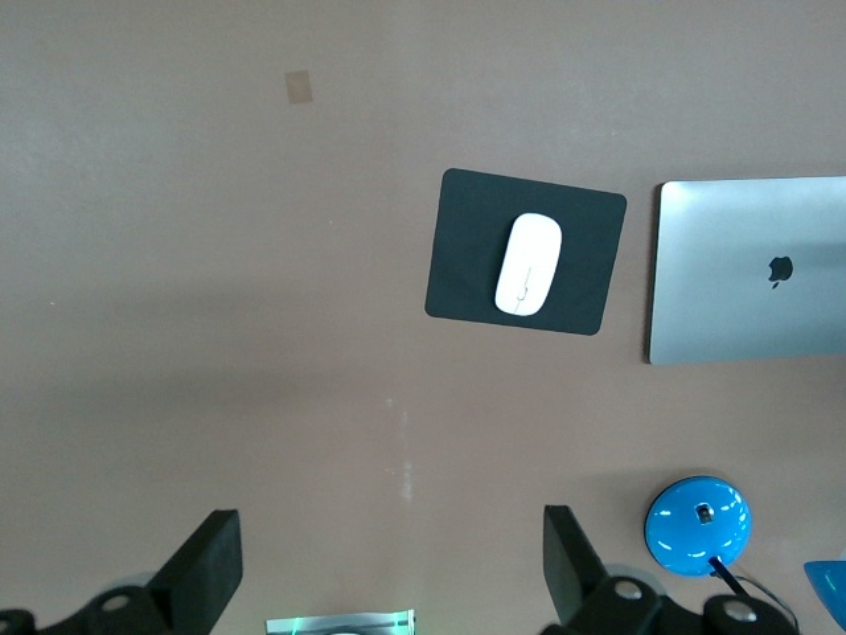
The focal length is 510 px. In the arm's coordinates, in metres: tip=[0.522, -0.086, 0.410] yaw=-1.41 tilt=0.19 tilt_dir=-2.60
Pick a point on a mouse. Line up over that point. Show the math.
Mouse: at (533, 250)
Spot straight below the gripper: (390, 282)
Error right in the image ~ 0.155 m
Error up in the image ~ 0.033 m
Image right, in the arm's axes = (cos(yaw), sin(yaw)) = (cos(-1.41), sin(-1.41)) = (0.160, -0.987)
Image up, in the arm's axes = (-sin(yaw), cos(yaw)) = (0.987, 0.160)
Move = error right * image right + error up * image up = 0.155 * (0.160, -0.987) + 0.033 * (0.987, 0.160) = (0.057, -0.148) m
Target = tip + move = (0.522, -0.086) + (0.057, -0.148) = (0.579, -0.234) m
Length of the move = sqrt(0.057**2 + (-0.148)**2) = 0.159 m
Lined up already (within 0.02 m)? 0.159 >= 0.02, so no
